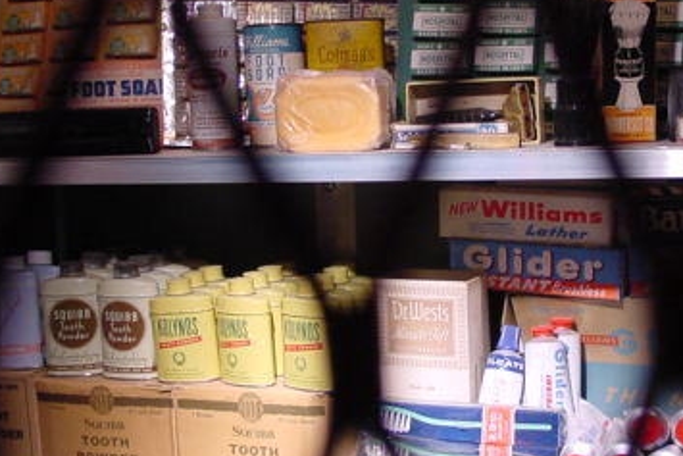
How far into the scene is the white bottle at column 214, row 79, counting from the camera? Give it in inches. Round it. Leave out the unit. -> 49
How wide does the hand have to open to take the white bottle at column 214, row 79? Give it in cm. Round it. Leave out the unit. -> 4
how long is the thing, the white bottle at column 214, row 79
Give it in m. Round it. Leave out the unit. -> 0.12
